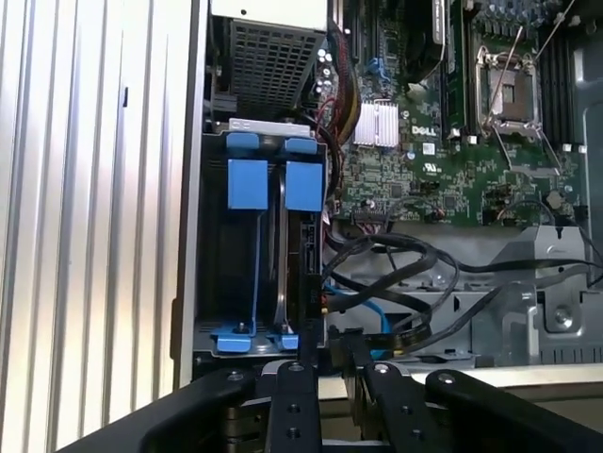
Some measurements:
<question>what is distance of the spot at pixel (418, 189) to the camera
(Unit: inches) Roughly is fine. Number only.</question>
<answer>14</answer>
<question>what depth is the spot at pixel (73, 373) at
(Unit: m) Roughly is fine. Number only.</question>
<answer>0.31</answer>
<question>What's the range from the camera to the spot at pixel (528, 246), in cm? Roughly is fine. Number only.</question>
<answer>30</answer>
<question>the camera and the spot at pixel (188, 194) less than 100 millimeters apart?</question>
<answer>Nope</answer>
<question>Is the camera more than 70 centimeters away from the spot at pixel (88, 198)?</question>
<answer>Nope</answer>
